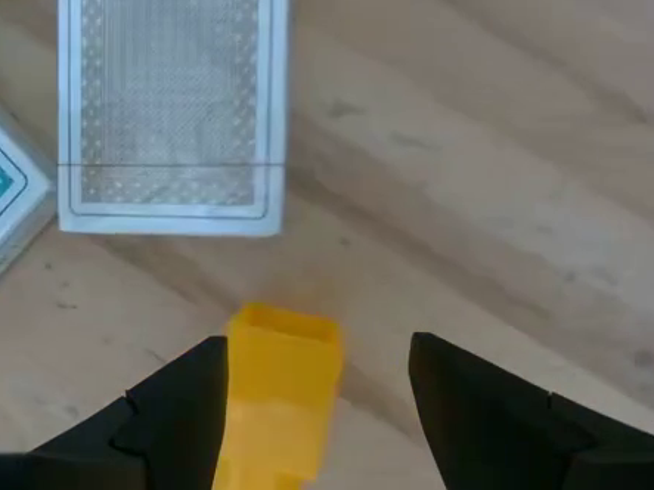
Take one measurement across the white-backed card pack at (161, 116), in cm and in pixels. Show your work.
True size ≈ 6.6 cm
Endpoints: (58, 116), (287, 116)
Apparent size = 287 − 58 = 229 px
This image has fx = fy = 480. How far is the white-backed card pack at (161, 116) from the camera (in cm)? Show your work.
Distance from the camera = focal length × true size / apparent size = 480 × 6.6 / 229 = 13.8 cm
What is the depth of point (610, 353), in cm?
14.5
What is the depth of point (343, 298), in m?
0.151
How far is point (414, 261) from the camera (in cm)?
14.8
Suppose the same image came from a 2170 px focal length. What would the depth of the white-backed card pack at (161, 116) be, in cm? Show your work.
Distance from the camera = focal length × true size / apparent size = 2170 × 6.6 / 229 = 62.5 cm
